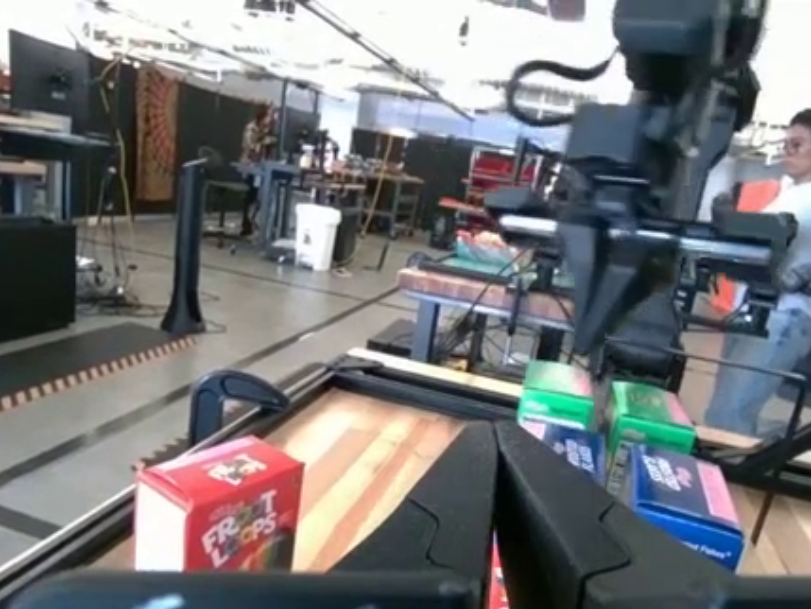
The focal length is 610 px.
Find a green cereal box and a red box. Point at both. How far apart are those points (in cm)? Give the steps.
Green cereal box: pixel (558, 386), depth ≈ 38.3 cm
Red box: pixel (218, 498), depth ≈ 29.0 cm
Difference in the image plane ≈ 18.5 cm
Depth difference = 38.3 - 29.0 = 9.3 cm
Straight-line distance = sqrt(difference in the image plane^2 + depth difference^2) = sqrt(18.5^2 + 9.3^2) = 20.7 cm
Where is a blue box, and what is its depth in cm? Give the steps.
Pixel: (675, 488)
Opposite edges: (632, 469), (737, 525)
Size in the image = sqrt((737 - 632)^2 + (525 - 469)^2) = 119 px
True size ≈ 4.7 cm
Depth = focal length * true size / size in the image = 610 * 4.7 / 119 = 24.1 cm
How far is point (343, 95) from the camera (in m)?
5.38
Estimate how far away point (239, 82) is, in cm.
537.2
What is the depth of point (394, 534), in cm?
6.5
